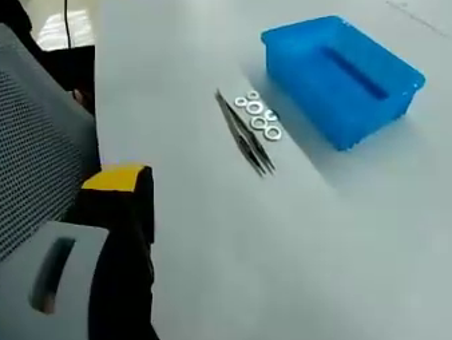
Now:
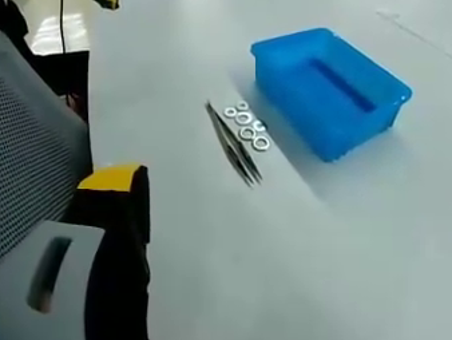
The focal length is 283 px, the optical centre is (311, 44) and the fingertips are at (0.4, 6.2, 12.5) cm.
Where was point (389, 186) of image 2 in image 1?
[403, 175]
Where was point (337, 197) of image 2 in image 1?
[349, 186]
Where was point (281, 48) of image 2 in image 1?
[292, 36]
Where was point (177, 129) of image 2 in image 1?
[186, 120]
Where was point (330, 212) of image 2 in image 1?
[341, 201]
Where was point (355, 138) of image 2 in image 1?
[368, 126]
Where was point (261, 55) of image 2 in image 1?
[272, 43]
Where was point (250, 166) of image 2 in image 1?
[262, 156]
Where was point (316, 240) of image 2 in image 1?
[329, 230]
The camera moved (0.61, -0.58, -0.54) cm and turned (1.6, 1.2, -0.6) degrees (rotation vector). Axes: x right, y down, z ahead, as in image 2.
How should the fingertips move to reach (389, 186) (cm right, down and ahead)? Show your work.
Match in image 1: (403, 175)
Lens distortion: too large to triangulate
Depth ≈ 24.9 cm
Right of the camera ≈ 7.8 cm
Down from the camera ≈ 14.2 cm
Offset = (right, down, depth) − fingertips = (7.8, 14.2, 24.9) − (0.4, 6.2, 12.5) = (7.4, 8.0, 12.4) cm
Would closing now pinch that exact spot? no
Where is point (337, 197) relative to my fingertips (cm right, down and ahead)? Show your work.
Match in image 1: (349, 186)
Lens distortion: too large to triangulate
Depth ≈ 23.5 cm
Right of the camera ≈ 2.4 cm
Down from the camera ≈ 14.2 cm
Offset = (right, down, depth) − fingertips = (2.4, 14.2, 23.5) − (0.4, 6.2, 12.5) = (2.0, 8.0, 11.0) cm
Would closing now pinch that exact spot? no
